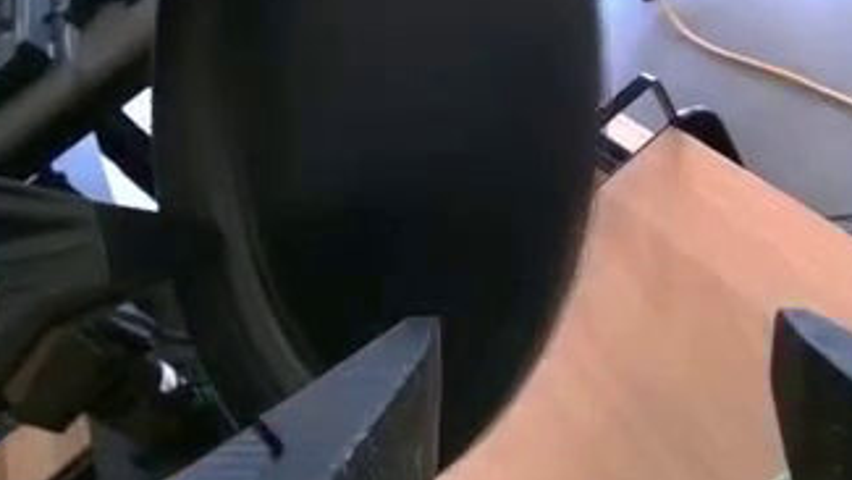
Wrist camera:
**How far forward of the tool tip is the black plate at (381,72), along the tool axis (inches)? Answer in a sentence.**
For the fingertips to be even with the black plate at (381,72), the arm must advance 5.4 in.

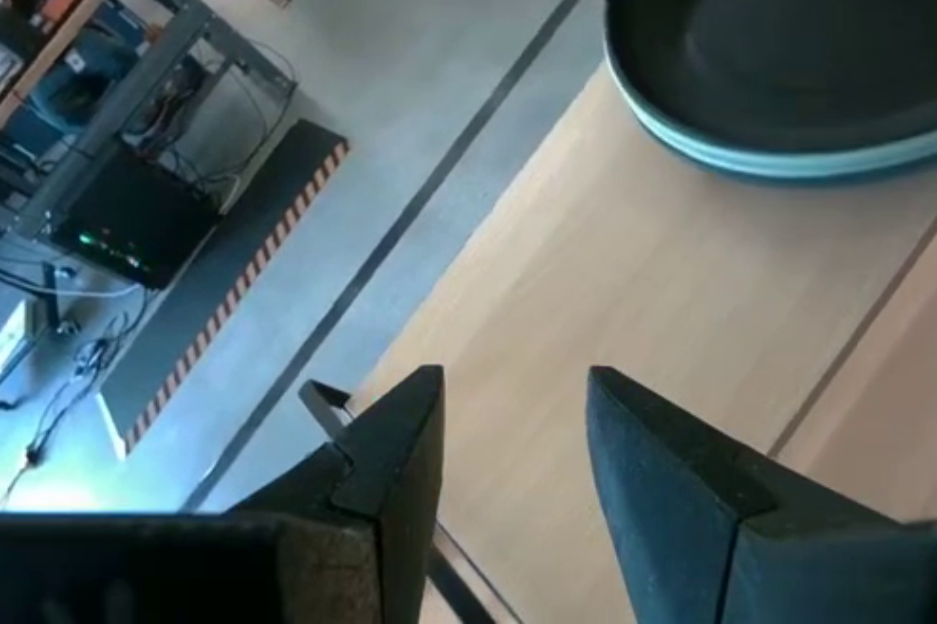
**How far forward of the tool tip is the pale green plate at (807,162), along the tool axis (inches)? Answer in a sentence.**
For the fingertips to be even with the pale green plate at (807,162), the arm must advance 5.2 in.

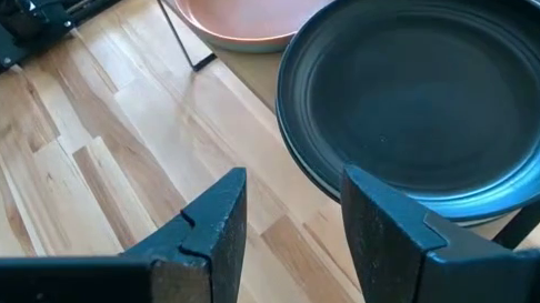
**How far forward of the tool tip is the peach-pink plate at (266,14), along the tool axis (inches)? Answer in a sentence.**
For the fingertips to be even with the peach-pink plate at (266,14), the arm must advance 11.2 in.

